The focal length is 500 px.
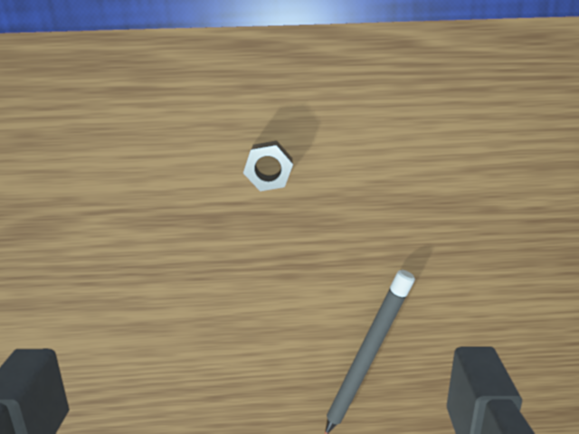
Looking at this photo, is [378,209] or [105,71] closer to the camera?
[105,71]

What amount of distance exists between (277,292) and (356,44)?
0.126 m

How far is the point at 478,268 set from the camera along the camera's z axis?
0.250 meters

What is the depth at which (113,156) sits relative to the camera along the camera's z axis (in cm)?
23.0

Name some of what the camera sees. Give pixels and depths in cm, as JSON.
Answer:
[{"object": "pen", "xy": [369, 348], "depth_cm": 25.8}, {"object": "nut", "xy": [266, 179], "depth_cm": 22.6}]

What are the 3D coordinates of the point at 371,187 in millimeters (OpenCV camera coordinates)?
(39, -14, 234)

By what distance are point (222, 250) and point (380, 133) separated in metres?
0.095

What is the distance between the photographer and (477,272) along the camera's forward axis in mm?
251

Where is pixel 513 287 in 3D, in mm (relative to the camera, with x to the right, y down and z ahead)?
(117, 37, 254)

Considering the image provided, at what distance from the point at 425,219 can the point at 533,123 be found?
0.214ft

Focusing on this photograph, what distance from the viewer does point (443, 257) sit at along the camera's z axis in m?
0.248

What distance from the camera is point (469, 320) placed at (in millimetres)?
262

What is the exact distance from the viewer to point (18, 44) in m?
0.212

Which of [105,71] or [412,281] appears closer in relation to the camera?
[105,71]

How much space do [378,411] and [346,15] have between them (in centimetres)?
21.5

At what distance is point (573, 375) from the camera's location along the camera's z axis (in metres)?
0.276

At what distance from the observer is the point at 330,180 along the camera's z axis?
233 millimetres
